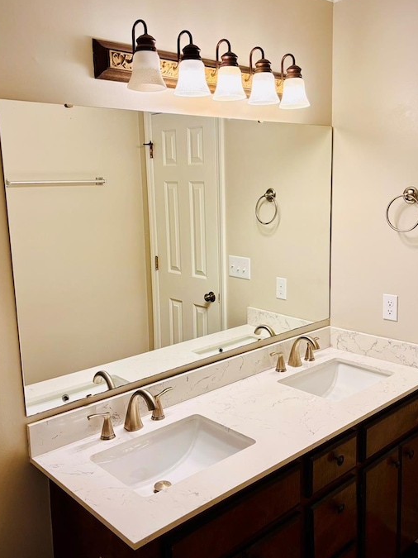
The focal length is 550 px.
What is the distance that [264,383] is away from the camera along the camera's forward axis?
7.39 feet

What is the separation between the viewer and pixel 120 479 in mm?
1699

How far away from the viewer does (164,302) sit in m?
2.04

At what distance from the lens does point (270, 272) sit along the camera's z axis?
8.11 feet

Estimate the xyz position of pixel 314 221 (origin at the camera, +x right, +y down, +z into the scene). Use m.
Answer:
(0.50, -0.27, 2.59)

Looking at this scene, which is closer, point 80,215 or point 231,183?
point 80,215

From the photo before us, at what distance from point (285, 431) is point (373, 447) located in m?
0.46

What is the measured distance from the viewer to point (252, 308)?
7.87 ft

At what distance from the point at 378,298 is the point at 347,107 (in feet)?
2.92

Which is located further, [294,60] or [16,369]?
[294,60]

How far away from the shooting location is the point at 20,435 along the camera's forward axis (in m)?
1.69

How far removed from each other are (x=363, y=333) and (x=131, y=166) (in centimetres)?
138

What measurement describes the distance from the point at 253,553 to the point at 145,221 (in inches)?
43.9

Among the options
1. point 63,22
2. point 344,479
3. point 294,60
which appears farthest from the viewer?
point 294,60

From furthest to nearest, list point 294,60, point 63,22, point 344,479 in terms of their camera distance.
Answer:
point 294,60
point 344,479
point 63,22

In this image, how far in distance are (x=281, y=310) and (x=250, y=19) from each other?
4.07ft

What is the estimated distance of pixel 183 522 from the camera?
1.41 m

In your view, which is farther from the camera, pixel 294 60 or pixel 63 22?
pixel 294 60

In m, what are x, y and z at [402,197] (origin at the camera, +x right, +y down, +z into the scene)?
(0.84, -0.35, 2.34)

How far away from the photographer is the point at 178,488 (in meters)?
1.49

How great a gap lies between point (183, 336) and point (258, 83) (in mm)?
999

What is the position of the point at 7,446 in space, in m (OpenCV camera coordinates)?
(-0.60, 0.50, 1.66)

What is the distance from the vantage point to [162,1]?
1.88 meters
